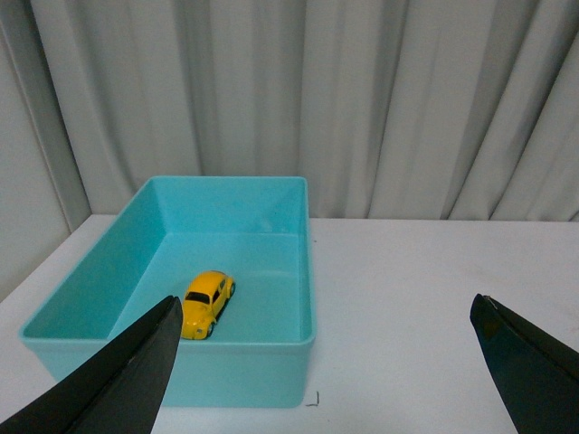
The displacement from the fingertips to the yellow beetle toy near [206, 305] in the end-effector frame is 3.8 in to the left, 7.9 in down and 8.4 in forward.
